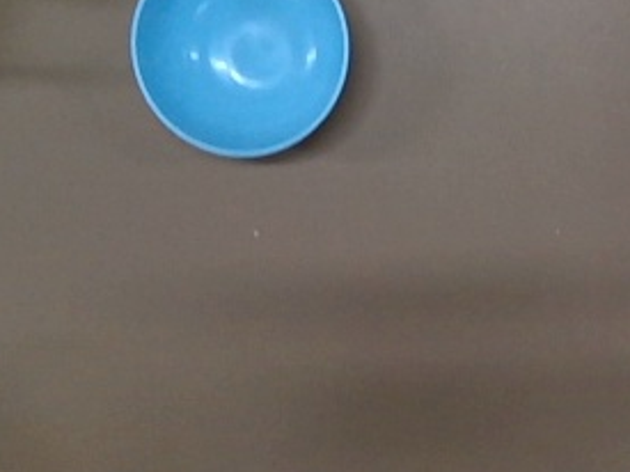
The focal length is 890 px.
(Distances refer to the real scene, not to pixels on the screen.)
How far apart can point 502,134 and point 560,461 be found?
233mm

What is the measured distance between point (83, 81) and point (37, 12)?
54mm

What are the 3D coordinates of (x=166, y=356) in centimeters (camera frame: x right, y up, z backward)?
(-10.0, -8.2, -65.2)

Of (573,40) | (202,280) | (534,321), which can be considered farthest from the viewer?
(202,280)

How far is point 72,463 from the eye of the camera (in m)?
0.68

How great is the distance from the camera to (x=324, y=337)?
62.9 cm

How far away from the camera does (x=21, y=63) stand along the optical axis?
63.6 centimetres

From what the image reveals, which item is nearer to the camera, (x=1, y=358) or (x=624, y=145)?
(x=624, y=145)

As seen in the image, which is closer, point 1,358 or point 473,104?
point 473,104

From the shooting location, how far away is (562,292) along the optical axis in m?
0.59

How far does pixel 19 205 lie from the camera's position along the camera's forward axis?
0.65 m

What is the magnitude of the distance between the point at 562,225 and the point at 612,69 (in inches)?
4.33

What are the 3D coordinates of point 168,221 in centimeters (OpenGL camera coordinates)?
(-9.7, 1.1, -63.5)

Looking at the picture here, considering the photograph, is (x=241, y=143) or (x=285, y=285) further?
(x=285, y=285)

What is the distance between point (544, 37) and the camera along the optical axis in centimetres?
56.6

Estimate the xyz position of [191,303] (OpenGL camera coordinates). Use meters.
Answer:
(-0.082, -0.046, -0.642)

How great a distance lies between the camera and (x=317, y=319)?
0.63 metres

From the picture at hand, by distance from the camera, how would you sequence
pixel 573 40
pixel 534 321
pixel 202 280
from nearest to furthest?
pixel 573 40 → pixel 534 321 → pixel 202 280

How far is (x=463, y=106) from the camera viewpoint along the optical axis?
583 millimetres

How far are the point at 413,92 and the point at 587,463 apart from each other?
28.5 centimetres

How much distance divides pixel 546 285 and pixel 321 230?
6.20 inches

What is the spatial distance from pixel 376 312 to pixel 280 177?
0.11 m

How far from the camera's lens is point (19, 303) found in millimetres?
666
